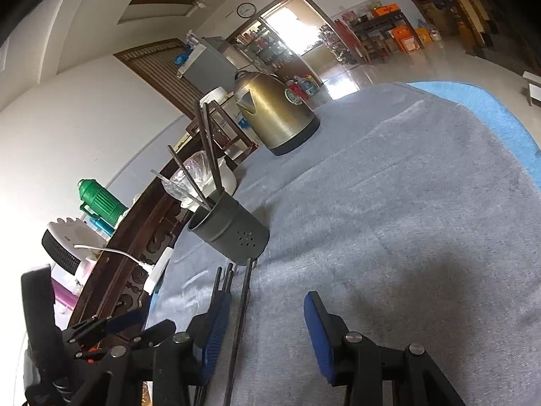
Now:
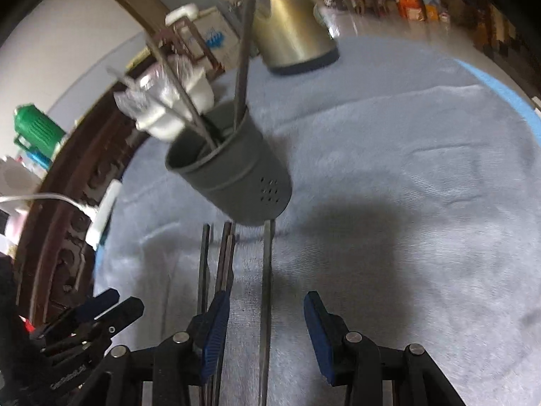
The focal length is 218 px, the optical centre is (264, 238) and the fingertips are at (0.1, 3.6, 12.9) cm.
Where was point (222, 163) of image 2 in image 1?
[212, 222]
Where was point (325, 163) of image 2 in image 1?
[291, 216]
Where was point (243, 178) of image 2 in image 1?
[225, 231]
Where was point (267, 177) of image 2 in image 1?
[243, 230]
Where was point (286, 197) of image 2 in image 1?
[262, 242]
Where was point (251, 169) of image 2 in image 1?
[229, 225]
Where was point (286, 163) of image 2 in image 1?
[269, 222]
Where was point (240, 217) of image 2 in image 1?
[234, 258]
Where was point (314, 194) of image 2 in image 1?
[280, 238]
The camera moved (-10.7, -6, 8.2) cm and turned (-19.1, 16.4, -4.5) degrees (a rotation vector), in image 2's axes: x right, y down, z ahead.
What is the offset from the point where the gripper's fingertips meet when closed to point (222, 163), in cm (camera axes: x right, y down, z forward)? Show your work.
Match in image 1: (212, 222)
Lens distortion: small
Without the rotation = (212, 222) rotated by (19.1, -16.4, 4.5) degrees = (134, 128)
Parallax in x = 134 − 222 = -88 px
Pixels from centre = 134 − 264 = -130 px
Depth = (focal length × move right − pixels from centre × move ahead) / parallax = (218 × (-10.7) − (-130) × 8.2) / (-88) = (-2332.6 − (-1066)) / (-88) = -1266.6 / (-88) = 14.4 cm
Right of the camera ≈ -2.9 cm
Down from the camera ≈ -5.2 cm
Offset = (right, down, depth) − fingertips = (-2.9, -5.2, 14.4) − (0.1, 3.6, 12.9) = (-3.0, -8.8, 1.5) cm
Between the fingers? no
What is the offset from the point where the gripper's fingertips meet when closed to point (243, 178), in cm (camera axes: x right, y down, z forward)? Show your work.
Match in image 1: (225, 231)
Lens distortion: small
Without the rotation = (225, 231) rotated by (19.1, -16.4, 4.5) degrees = (153, 143)
Parallax in x = 153 − 243 = -90 px
Pixels from centre = 153 − 264 = -111 px
Depth = (focal length × move right − pixels from centre × move ahead) / parallax = (218 × (-10.7) − (-111) × 8.2) / (-90) = (-2332.6 − (-910.2)) / (-90) = -1422.4 / (-90) = 15.8 cm
Right of the camera ≈ -1.5 cm
Down from the camera ≈ -4.5 cm
Offset = (right, down, depth) − fingertips = (-1.5, -4.5, 15.8) − (0.1, 3.6, 12.9) = (-1.6, -8.1, 2.9) cm
Between the fingers? no
